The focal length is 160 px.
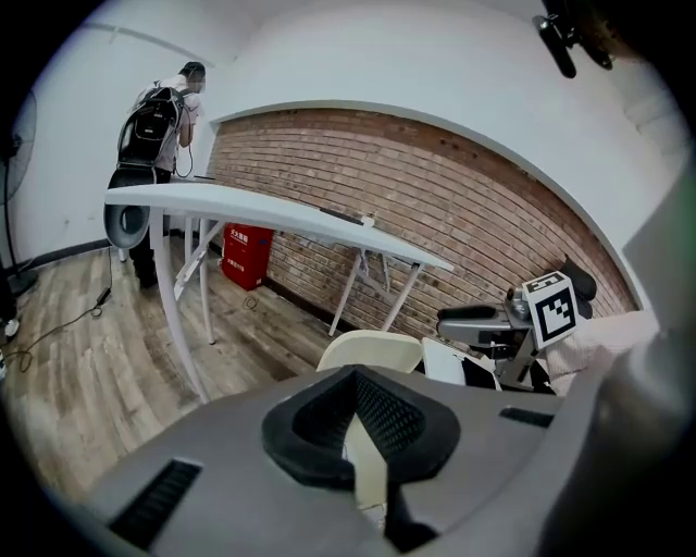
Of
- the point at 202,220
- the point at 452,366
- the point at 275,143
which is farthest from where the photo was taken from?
the point at 275,143

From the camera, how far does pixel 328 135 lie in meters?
0.874

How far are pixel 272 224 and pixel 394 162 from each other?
36.53 inches

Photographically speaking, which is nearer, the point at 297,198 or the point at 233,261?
the point at 297,198

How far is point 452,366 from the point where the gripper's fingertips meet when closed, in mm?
640

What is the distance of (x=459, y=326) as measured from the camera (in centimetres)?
19.1

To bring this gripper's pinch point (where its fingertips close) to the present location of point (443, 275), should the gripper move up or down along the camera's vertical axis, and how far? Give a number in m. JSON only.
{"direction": "up", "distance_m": 0.082}

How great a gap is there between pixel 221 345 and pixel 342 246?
903 mm

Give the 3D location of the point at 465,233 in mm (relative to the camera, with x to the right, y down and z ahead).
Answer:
(633, -260, 770)

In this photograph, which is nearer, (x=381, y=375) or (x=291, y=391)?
(x=291, y=391)

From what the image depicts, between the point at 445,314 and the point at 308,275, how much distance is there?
103.9cm

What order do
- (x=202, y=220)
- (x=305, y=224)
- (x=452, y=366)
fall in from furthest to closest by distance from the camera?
1. (x=452, y=366)
2. (x=202, y=220)
3. (x=305, y=224)

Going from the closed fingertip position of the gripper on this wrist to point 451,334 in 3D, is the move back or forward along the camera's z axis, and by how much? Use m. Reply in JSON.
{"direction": "forward", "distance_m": 0.089}

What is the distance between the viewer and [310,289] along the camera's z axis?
3.938 feet

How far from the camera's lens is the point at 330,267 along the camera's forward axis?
109.8 cm

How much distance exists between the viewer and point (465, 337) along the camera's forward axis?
7.26 inches

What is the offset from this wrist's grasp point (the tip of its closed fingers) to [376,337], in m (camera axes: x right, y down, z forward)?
(0.032, 0.032, 0.126)

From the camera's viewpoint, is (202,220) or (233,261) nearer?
(202,220)

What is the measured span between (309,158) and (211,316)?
1.219 meters

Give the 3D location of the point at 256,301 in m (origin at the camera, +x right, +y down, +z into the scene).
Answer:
(-0.703, 0.158, 1.126)

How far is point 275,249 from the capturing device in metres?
1.227

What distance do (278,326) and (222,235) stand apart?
4.119 ft

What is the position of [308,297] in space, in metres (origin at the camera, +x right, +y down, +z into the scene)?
(-0.319, 0.128, 1.226)

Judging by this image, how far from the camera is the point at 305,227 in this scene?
21.7 centimetres

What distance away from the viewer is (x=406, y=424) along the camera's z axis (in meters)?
0.055

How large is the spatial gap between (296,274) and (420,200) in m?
0.975

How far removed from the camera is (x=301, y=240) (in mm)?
1125
